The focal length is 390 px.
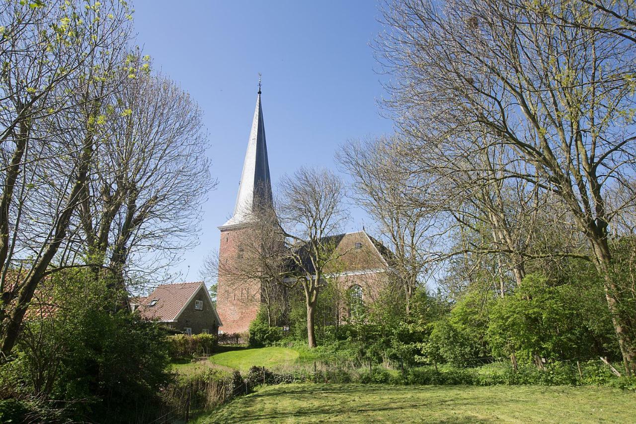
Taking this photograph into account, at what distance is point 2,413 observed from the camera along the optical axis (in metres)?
5.40

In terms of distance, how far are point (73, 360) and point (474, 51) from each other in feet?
33.0

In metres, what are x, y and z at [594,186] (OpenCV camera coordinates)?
(5.72, -0.52, 8.12)

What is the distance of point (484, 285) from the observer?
850cm

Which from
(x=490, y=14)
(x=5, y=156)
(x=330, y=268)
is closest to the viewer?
(x=5, y=156)

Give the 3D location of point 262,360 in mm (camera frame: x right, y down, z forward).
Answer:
(-2794, 7468, 19812)

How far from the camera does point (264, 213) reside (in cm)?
2409

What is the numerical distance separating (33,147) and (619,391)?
12.6 meters

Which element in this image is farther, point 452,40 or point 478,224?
point 478,224

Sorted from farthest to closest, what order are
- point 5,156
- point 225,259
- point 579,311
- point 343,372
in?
point 225,259 → point 343,372 → point 579,311 → point 5,156

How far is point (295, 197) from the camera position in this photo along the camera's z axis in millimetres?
23141

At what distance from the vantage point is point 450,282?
9266mm

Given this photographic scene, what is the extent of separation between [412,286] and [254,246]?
15320mm

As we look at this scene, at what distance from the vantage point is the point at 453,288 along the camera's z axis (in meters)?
9.88

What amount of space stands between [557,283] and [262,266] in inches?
569

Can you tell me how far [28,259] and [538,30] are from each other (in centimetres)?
1033

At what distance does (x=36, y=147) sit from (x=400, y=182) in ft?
22.4

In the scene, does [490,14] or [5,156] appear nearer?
[5,156]

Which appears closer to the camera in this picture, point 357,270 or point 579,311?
point 579,311

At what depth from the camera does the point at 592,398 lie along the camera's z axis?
28.2ft

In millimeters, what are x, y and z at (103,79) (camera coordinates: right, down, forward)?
(-2958, -1826, 5406)

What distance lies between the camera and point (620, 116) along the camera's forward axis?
5.61 meters

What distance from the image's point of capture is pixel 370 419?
7.71m
